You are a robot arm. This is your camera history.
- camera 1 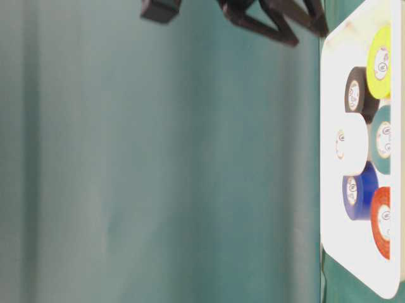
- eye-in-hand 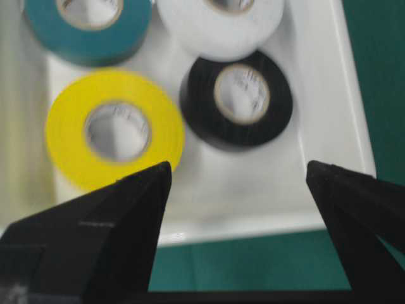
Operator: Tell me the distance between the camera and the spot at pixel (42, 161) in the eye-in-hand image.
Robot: 9.1 inches
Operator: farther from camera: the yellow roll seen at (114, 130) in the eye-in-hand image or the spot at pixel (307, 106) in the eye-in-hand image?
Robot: The spot at pixel (307, 106) in the eye-in-hand image
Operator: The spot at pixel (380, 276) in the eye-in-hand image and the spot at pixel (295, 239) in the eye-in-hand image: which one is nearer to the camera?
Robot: The spot at pixel (380, 276) in the eye-in-hand image
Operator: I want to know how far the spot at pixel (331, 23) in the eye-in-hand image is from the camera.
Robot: 10.5 inches
